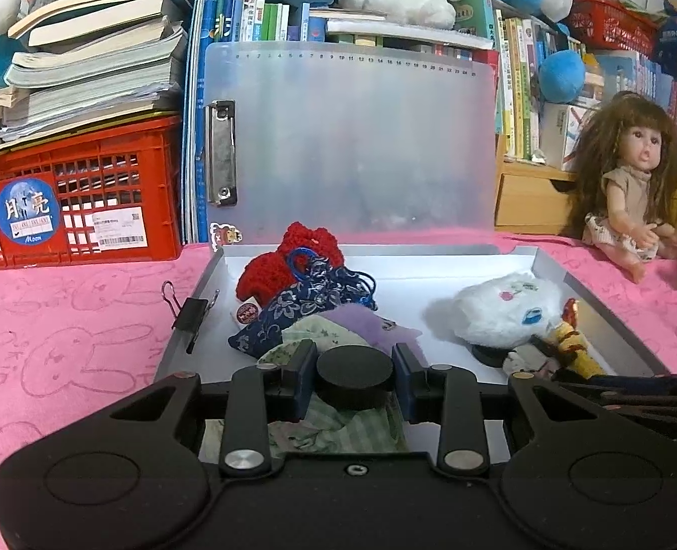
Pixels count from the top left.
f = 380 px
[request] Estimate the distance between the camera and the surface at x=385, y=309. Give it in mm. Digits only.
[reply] 276
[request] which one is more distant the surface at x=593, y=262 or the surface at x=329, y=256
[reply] surface at x=593, y=262
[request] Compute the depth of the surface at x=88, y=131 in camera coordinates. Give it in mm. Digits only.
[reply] 276
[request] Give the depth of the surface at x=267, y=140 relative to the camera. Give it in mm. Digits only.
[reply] 338
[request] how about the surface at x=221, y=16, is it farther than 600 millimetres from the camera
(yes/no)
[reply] no
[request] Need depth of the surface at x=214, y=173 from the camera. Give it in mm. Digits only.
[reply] 325
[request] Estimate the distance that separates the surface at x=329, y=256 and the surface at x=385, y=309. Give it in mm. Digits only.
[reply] 57
